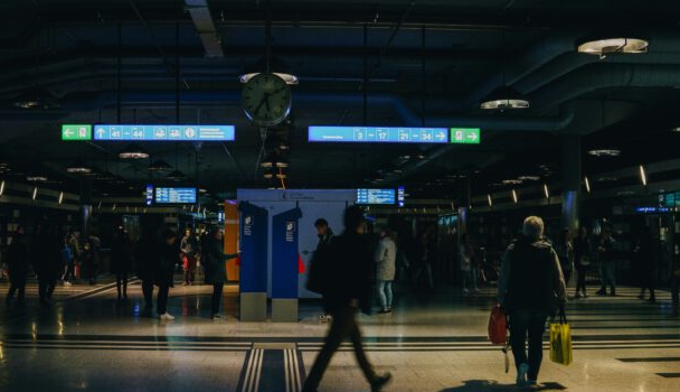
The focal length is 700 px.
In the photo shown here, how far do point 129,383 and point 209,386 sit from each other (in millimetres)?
868

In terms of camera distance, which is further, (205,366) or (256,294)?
(256,294)

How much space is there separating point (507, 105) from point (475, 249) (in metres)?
10.3

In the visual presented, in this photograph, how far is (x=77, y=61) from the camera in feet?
43.5

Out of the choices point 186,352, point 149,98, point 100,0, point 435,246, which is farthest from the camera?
point 435,246

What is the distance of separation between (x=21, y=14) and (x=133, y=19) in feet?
6.66

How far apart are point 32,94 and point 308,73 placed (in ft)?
20.6

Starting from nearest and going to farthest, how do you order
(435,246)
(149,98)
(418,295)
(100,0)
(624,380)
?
(624,380) < (100,0) < (149,98) < (418,295) < (435,246)

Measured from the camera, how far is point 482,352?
9.44 meters

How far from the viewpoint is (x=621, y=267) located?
2471cm

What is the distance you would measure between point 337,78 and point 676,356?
9478mm

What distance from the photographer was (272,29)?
43.7 feet

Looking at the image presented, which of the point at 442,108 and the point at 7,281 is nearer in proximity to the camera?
the point at 442,108

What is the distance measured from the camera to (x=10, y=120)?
16514 millimetres

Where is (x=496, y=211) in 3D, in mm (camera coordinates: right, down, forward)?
(8516, 857, 39263)

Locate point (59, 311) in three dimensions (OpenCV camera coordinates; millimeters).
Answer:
(-5663, 2336, 13731)

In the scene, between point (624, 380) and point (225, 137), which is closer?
point (624, 380)

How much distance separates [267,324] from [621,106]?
13.4 meters

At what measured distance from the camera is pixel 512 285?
7.17 m

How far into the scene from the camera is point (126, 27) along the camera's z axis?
13109mm

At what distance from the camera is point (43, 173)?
34.7 meters

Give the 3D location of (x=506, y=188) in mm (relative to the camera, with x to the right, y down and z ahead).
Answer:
(8530, -350, 37023)

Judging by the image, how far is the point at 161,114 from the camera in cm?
2120
